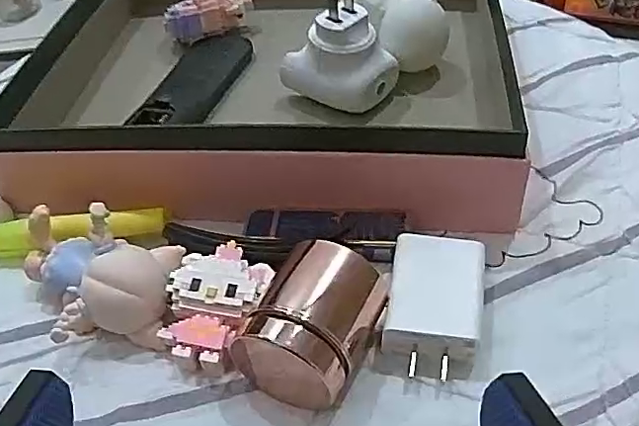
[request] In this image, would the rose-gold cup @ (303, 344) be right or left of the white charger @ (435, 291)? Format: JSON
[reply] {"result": "left"}
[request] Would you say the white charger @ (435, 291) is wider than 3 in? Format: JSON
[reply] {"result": false}
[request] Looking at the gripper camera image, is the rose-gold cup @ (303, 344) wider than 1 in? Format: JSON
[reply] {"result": true}
